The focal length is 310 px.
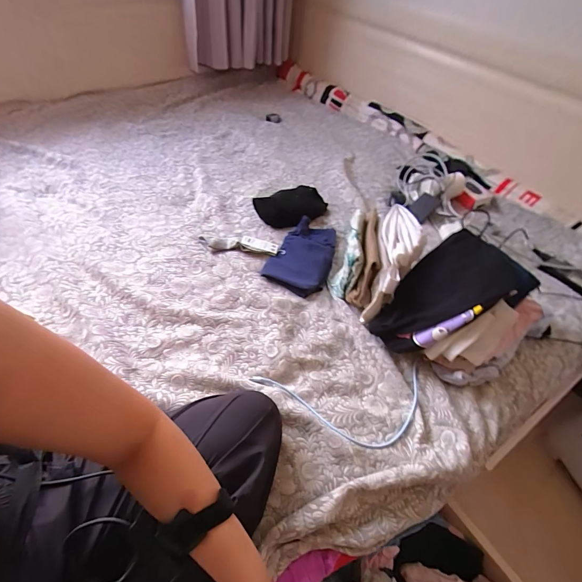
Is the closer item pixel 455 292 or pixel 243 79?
pixel 455 292

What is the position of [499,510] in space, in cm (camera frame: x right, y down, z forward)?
(77.3, 82.8, 115.9)

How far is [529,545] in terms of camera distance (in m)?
1.084

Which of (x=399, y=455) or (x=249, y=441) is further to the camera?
(x=399, y=455)

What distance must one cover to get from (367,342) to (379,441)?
21.7 centimetres

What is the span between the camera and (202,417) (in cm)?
48.4

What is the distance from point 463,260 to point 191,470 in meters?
0.683

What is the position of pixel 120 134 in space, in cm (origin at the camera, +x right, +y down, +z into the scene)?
(-80.7, -73.0, 144.1)

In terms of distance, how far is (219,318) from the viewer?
73.2 centimetres

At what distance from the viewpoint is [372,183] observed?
49.70 inches

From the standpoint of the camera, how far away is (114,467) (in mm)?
287

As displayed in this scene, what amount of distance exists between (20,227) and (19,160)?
519mm

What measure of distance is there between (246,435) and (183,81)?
6.414 ft

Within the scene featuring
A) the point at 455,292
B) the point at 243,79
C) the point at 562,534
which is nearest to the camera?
the point at 455,292

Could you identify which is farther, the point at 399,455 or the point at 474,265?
the point at 474,265

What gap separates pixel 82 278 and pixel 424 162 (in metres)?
1.333

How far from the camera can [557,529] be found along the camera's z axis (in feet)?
3.492

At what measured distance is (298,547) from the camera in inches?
18.02

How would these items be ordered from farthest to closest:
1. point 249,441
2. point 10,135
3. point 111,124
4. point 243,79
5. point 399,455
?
point 243,79 > point 111,124 > point 10,135 > point 399,455 > point 249,441

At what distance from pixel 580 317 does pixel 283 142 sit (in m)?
1.213

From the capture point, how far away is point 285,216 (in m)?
1.027

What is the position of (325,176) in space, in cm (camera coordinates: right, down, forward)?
(12.5, -44.3, 126.2)

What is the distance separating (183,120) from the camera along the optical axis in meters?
1.525
